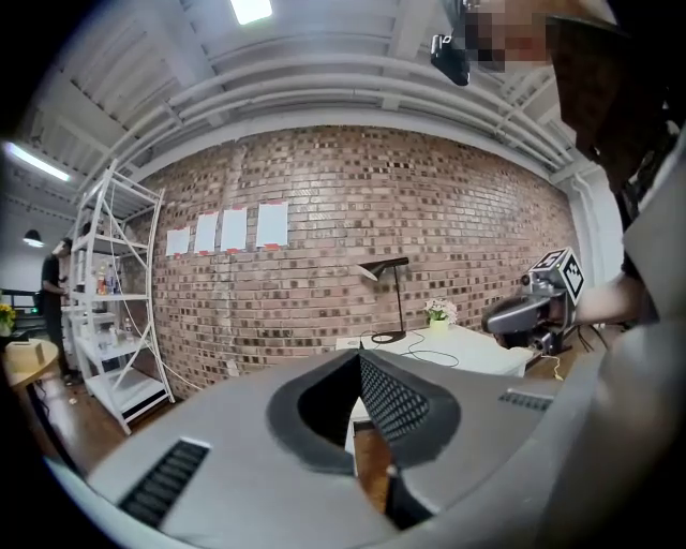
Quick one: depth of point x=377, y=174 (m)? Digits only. 1.05
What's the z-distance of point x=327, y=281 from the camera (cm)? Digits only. 96
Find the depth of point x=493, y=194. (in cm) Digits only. 115
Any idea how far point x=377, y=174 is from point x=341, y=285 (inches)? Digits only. 32
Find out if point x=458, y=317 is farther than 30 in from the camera yep
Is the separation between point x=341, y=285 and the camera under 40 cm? nope
